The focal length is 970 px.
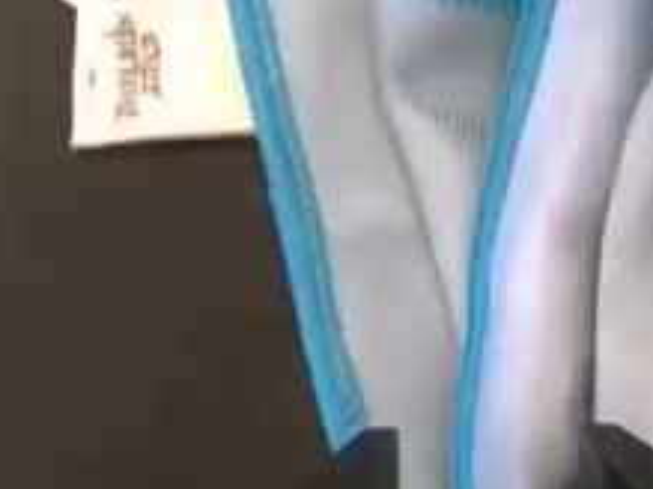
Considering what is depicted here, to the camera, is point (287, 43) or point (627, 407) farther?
point (287, 43)

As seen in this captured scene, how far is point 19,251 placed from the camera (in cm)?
15.4

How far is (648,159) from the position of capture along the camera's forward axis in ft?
0.451

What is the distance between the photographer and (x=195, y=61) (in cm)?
15.9

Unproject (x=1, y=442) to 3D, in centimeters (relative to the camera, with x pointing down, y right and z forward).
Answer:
(3.0, -4.8, 14.6)

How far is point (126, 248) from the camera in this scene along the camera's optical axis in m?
0.152

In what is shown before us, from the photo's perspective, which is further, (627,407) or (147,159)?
(147,159)

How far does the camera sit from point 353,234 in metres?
0.145

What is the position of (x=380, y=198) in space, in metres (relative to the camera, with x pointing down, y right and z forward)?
(-0.007, 0.008, 0.147)

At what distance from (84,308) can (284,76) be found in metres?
0.047

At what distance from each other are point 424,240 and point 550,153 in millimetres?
22

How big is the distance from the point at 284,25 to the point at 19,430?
0.074m

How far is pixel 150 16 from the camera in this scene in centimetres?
16.2

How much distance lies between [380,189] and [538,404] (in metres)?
0.040

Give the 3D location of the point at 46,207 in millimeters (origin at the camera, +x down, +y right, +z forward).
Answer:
(-6, -44, 156)

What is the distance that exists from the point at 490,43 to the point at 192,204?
5.2 centimetres

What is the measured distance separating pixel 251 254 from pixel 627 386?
5.9 cm

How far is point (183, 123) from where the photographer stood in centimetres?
15.6

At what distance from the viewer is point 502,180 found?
0.457 ft

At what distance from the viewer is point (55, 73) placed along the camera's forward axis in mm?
162
